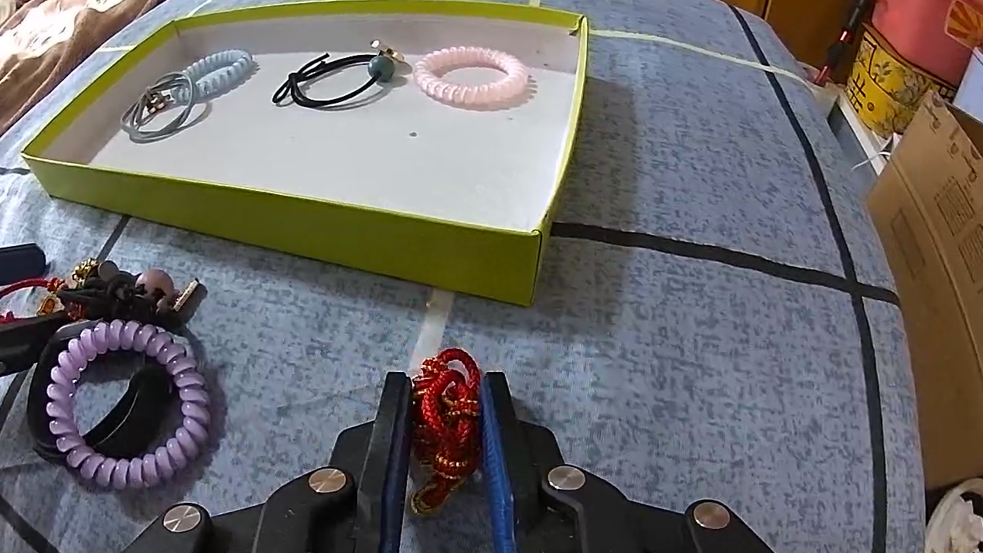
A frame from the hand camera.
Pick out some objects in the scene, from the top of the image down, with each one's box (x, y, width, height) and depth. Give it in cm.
- pink spiral hair tie: [414, 46, 115, 62], 21.5 cm
- black hair tie: [272, 50, 124, 59], 21.8 cm
- purple spiral hair tie: [46, 320, 164, 170], 11.2 cm
- black hair tie: [26, 320, 150, 143], 11.6 cm

